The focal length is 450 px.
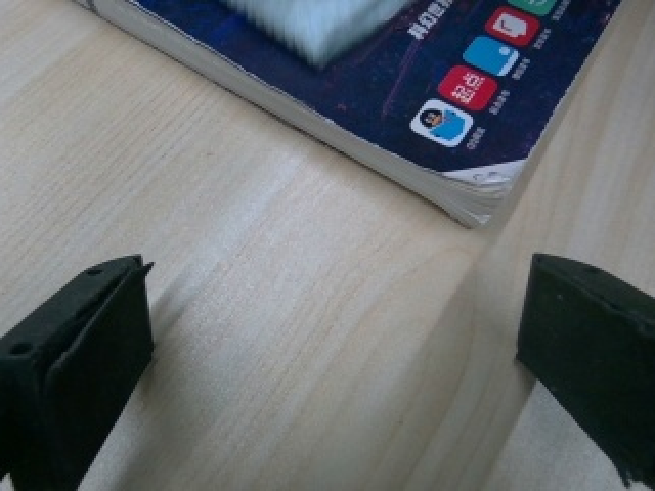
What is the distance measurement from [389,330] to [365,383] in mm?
13

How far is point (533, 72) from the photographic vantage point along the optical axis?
0.420ft

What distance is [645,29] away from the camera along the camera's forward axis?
145 mm

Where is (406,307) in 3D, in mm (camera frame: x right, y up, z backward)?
(18, -15, -105)

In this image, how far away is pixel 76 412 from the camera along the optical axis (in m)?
0.060

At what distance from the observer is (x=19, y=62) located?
12.7cm

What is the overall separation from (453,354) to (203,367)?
56 mm

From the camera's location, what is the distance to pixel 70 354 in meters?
0.059

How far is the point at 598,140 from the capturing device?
0.127 metres

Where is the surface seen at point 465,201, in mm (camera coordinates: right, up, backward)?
(35, 11, -115)

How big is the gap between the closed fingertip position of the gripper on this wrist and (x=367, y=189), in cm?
2.4

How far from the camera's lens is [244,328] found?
0.101m

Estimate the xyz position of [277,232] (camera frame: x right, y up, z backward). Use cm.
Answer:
(-1.3, 0.3, -11.1)

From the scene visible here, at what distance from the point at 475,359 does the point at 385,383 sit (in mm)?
21

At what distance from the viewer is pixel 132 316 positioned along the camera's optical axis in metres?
0.077

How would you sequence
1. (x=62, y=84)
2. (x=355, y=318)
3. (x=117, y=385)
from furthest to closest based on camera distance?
(x=62, y=84) > (x=355, y=318) > (x=117, y=385)

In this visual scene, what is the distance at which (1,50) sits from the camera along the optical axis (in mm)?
128

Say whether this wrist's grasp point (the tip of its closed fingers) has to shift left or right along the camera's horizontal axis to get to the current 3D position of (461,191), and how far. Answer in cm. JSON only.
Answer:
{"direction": "right", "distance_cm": 3.0}

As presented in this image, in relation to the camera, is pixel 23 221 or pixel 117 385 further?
pixel 23 221

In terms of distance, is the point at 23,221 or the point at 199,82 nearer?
the point at 23,221

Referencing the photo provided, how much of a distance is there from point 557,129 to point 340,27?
67mm

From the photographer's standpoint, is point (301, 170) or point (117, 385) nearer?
point (117, 385)

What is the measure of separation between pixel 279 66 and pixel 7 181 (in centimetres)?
7.9

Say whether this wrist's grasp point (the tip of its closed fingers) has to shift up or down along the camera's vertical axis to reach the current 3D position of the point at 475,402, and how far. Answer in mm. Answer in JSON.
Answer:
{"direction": "down", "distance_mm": 27}

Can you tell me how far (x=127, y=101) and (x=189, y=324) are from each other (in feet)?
0.225

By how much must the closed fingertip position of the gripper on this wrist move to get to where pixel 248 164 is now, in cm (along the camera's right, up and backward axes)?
(-2.4, 2.9, -0.4)

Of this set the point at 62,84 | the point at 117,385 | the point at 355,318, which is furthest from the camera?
the point at 62,84
